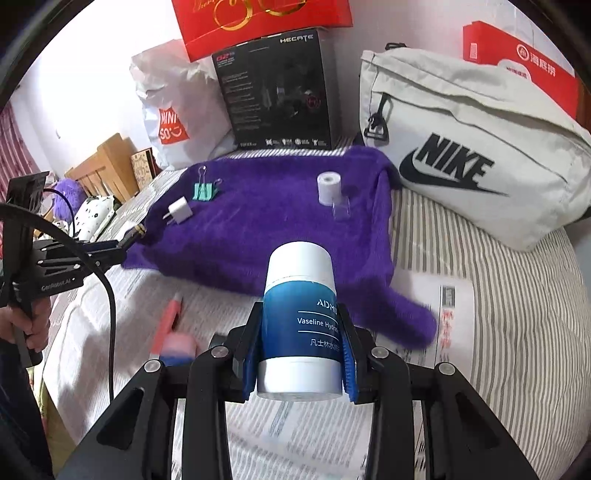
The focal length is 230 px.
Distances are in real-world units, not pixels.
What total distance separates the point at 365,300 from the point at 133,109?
0.959 meters

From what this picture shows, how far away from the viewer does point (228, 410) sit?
142mm

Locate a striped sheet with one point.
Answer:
(499, 314)

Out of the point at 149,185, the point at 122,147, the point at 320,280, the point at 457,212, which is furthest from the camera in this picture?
the point at 122,147

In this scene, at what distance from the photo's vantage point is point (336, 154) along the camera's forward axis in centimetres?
38.4

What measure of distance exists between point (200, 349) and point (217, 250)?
0.118 m

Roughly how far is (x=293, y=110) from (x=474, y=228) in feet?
1.134

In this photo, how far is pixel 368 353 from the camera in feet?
0.256

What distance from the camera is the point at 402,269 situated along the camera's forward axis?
205 millimetres

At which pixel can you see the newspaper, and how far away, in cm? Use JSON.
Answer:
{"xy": [296, 425], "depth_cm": 13.1}

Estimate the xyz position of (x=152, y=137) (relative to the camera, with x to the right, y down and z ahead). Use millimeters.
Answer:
(-348, -270, 404)

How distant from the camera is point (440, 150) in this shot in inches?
8.06

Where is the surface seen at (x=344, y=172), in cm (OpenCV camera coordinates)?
(6.1, -10.8, 29.6)

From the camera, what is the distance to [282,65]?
284mm

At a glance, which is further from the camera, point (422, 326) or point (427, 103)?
point (427, 103)

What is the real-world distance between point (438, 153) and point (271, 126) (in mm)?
309

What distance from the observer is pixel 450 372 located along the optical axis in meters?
0.060

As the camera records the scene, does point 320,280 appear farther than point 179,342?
No

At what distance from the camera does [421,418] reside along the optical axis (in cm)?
11.4
